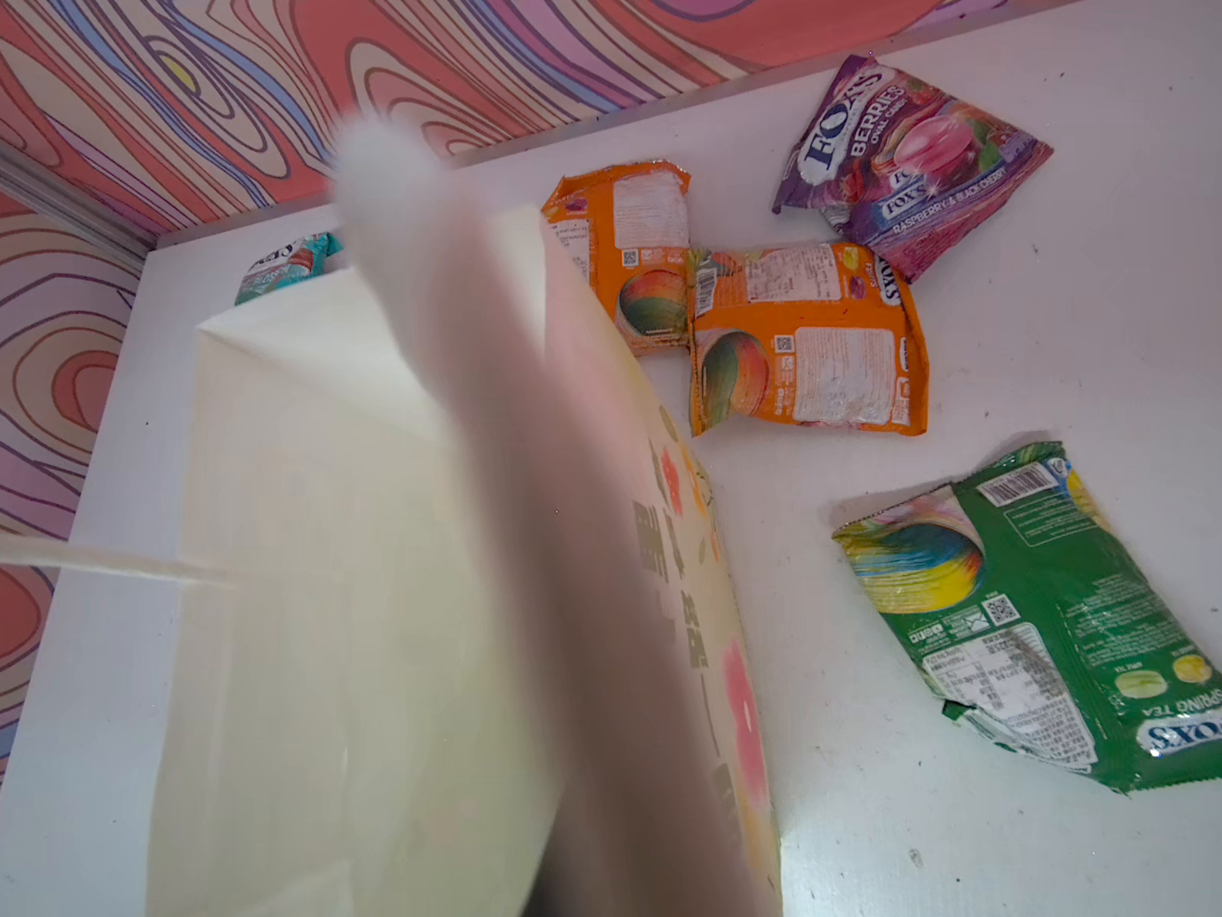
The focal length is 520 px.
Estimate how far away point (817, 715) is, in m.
0.31
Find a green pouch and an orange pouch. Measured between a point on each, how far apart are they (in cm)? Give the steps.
Green pouch: pixel (1040, 634), depth ~ 25.9 cm
Orange pouch: pixel (807, 337), depth ~ 33.3 cm
Difference in the image plane ~ 17.7 cm
Depth difference = 33.3 - 25.9 = 7.4 cm
Total distance = sqrt(difference in the image plane**2 + depth difference**2) = sqrt(17.7**2 + 7.4**2) = 19.2 cm
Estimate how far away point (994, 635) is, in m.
0.26
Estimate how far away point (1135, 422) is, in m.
0.30
